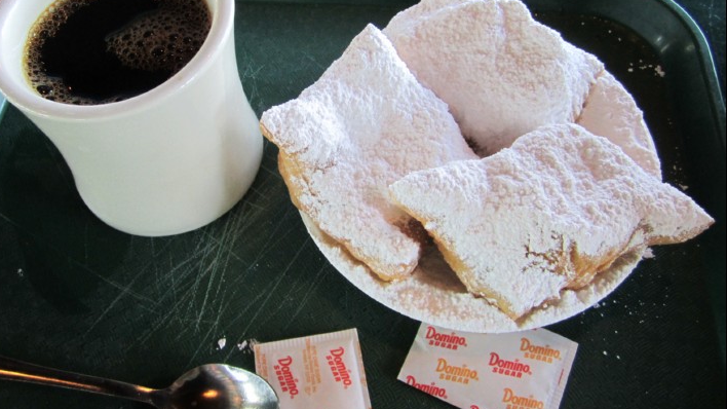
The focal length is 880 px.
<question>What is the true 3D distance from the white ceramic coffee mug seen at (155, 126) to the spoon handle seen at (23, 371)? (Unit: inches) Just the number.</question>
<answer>4.7</answer>
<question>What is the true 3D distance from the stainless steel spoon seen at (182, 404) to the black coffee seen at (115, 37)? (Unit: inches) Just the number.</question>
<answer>5.7</answer>
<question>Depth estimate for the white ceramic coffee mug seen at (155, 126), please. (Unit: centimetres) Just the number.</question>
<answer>31.6</answer>
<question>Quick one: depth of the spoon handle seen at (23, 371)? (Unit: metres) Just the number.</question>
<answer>0.353</answer>
